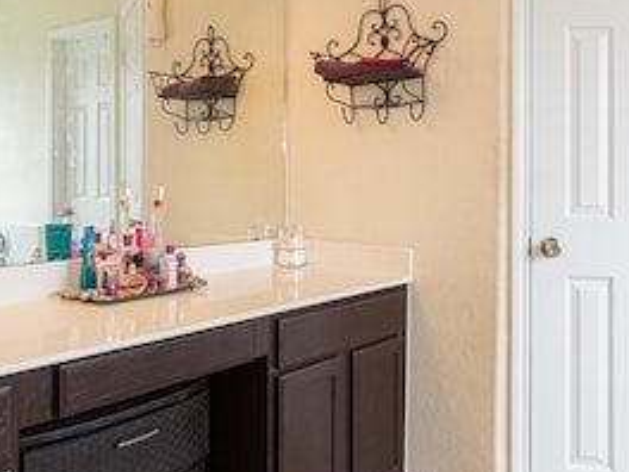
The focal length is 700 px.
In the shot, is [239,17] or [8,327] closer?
[8,327]

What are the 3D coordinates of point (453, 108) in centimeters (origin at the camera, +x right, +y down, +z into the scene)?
(47, -43, 231)

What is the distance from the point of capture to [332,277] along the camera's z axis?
7.91 ft

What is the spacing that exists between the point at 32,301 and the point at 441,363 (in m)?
1.30

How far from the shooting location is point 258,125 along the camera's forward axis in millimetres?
2654

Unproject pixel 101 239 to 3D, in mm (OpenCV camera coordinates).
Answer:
(-606, 3, 2071)

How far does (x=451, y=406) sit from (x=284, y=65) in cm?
142

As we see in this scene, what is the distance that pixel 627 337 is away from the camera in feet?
7.19

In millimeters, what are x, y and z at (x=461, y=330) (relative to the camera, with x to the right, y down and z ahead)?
(498, 309, 2360)

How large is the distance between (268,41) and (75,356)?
1.57 metres

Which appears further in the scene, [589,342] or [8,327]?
[589,342]

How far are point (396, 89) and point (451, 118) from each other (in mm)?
238

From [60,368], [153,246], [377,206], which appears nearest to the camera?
[60,368]

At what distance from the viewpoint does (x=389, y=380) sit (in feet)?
7.84

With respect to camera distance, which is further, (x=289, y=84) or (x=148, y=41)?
(x=289, y=84)

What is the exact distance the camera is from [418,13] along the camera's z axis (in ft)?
7.76

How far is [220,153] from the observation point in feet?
8.26

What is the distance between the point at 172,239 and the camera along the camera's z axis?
236cm

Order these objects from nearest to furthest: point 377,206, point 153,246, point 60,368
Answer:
point 60,368
point 153,246
point 377,206

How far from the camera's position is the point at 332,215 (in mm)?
2648

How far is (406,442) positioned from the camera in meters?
2.51

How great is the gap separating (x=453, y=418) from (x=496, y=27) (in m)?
1.31

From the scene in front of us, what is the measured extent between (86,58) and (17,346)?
0.95 meters
